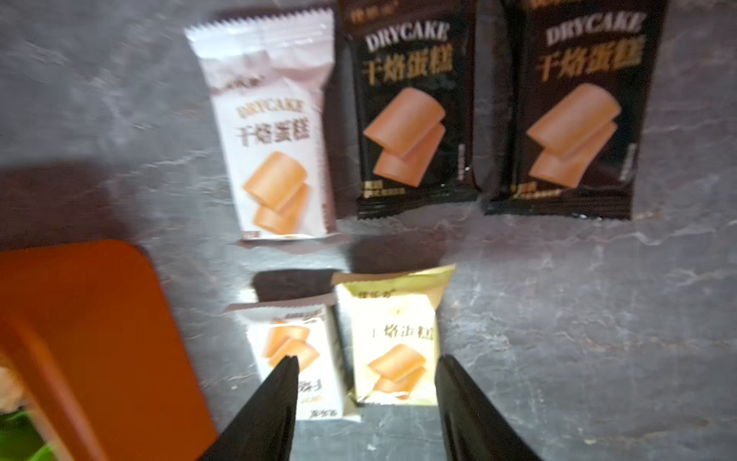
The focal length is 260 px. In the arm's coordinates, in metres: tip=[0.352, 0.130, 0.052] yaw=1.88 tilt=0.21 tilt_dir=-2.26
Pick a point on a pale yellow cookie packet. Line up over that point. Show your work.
Pale yellow cookie packet: at (393, 339)
Going straight down, the gripper lands at: (372, 321)
Offset right in the image ≈ 0.011 m
Offset up in the image ≈ -0.009 m
Image right, in the arm's axes = (cos(yaw), sin(yaw)) = (cos(1.88), sin(1.88)) = (-0.304, 0.953)
Image up, in the arm's axes = (-sin(yaw), cos(yaw)) = (-0.953, -0.304)
Move = offset right × image right + offset up × image up = 0.011 × (-0.304, 0.953) + (-0.009) × (-0.953, -0.304) = (0.005, 0.013) m
New position = tip + move = (0.352, 0.130) + (0.005, 0.013) = (0.357, 0.143) m
Length of the move = √(0.005² + 0.013²) = 0.014 m
Lined up already (within 0.02 m)? 0.014 < 0.02, so yes
